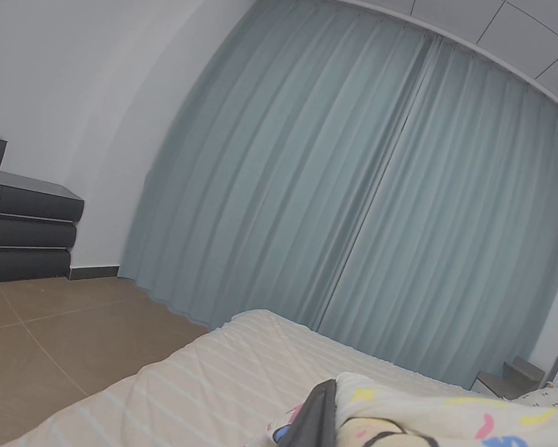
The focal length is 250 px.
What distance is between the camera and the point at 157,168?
1.954 metres

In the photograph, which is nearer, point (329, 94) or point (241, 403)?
point (241, 403)

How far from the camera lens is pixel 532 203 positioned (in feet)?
4.014

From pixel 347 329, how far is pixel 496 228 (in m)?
1.265

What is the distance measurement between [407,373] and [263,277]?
3.482 feet

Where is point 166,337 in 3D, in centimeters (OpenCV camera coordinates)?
(-73.7, 68.2, 143.5)

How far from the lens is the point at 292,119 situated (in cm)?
172.8

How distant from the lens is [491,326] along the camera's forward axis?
3.969ft

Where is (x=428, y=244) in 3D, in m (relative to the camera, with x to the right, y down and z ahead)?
(0.953, 0.120, 1.401)

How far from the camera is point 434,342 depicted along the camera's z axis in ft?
4.264

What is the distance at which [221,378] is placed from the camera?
2.067ft

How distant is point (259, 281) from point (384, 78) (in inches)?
67.84

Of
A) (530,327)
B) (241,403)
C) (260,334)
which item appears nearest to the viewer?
(241,403)

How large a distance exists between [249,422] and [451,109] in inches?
83.31

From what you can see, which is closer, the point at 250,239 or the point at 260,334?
the point at 260,334

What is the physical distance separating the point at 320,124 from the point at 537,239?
1.832 metres

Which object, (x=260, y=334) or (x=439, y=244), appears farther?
(x=439, y=244)

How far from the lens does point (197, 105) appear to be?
1.937 metres

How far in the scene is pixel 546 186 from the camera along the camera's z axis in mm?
1203

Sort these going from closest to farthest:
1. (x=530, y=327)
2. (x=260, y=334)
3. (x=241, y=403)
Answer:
(x=241, y=403) → (x=260, y=334) → (x=530, y=327)

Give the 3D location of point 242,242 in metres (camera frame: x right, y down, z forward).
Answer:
(-0.249, 0.128, 1.703)

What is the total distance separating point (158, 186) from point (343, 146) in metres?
1.422

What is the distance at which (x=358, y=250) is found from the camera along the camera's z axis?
150.4 centimetres
